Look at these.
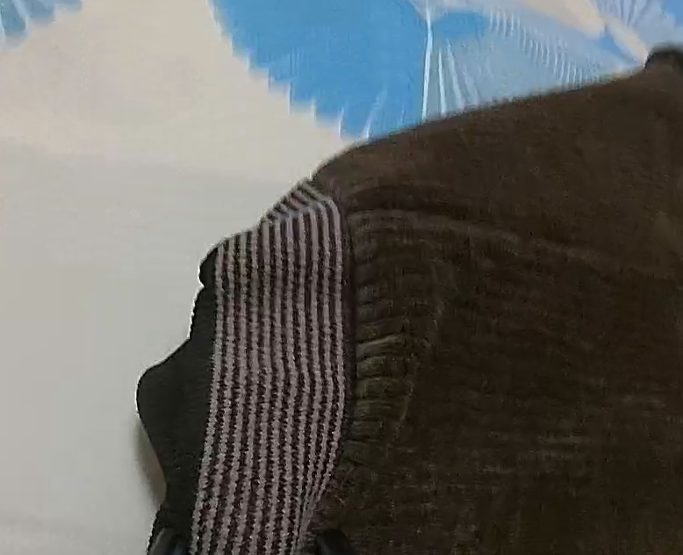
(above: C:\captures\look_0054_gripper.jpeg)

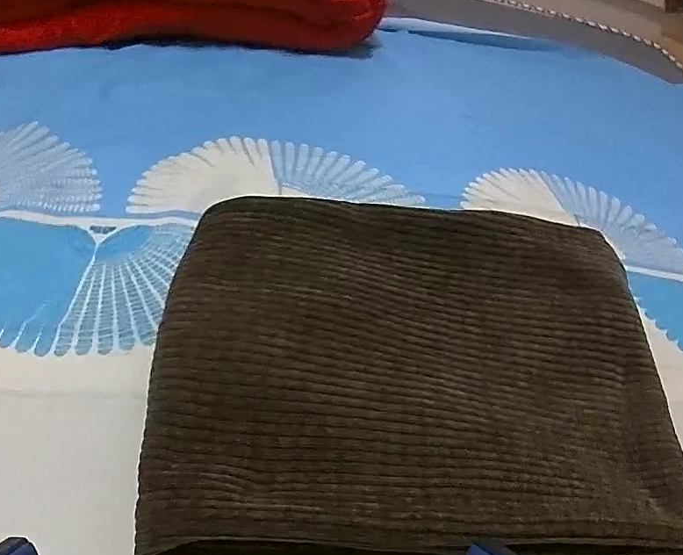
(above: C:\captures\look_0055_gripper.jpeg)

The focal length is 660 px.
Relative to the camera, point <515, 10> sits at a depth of 133.2 cm.
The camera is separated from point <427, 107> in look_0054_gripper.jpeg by 34.4 cm.
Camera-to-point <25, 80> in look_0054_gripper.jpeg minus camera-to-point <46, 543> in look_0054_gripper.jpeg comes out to 8.8 cm.
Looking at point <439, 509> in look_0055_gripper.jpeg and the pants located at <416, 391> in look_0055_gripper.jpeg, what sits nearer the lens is point <439, 509> in look_0055_gripper.jpeg.
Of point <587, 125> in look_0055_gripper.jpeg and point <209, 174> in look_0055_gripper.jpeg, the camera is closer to point <209, 174> in look_0055_gripper.jpeg.
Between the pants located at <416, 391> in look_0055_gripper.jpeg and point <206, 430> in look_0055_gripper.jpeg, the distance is 11.9 cm.
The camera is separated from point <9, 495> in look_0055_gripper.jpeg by 31.5 cm.
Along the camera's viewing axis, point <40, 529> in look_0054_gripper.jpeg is 19.3 cm out.
